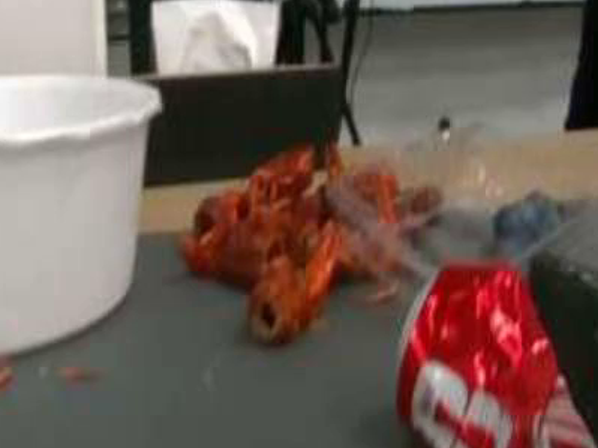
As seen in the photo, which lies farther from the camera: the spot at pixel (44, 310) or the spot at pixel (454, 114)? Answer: spot at pixel (454, 114)
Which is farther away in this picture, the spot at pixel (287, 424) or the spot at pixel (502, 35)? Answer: spot at pixel (502, 35)
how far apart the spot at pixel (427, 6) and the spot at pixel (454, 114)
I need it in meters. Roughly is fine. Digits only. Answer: 0.4
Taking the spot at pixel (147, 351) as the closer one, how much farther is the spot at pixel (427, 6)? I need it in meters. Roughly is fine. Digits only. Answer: 2.4
